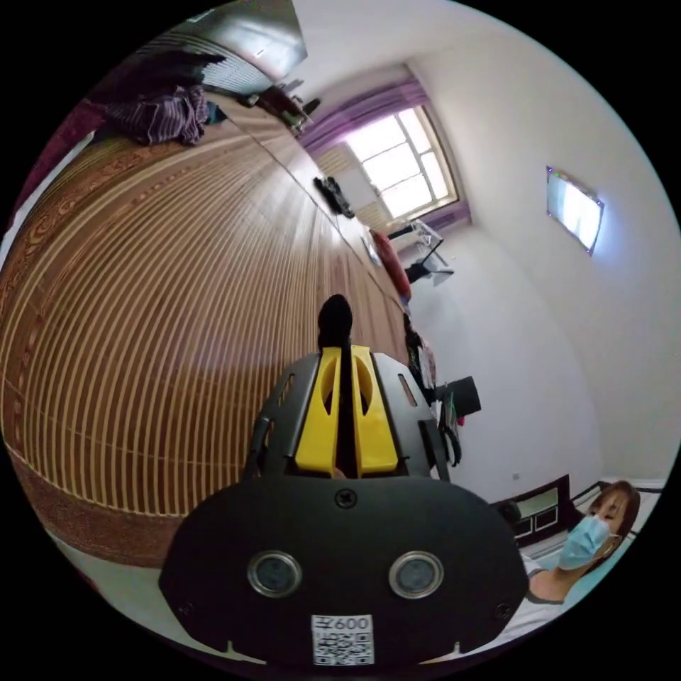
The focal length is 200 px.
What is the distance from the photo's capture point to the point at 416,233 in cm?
572.0
